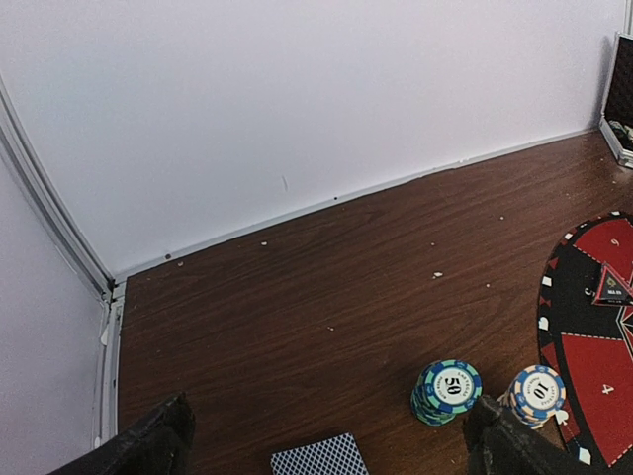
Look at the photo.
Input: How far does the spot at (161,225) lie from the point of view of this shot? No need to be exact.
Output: about 43 centimetres
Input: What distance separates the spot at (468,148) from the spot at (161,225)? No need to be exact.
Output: about 50 centimetres
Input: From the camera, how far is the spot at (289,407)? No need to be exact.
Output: about 26 centimetres
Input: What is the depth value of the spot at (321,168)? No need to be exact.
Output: about 46 centimetres
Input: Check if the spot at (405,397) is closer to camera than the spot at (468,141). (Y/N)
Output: Y
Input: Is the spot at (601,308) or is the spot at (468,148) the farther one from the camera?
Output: the spot at (468,148)
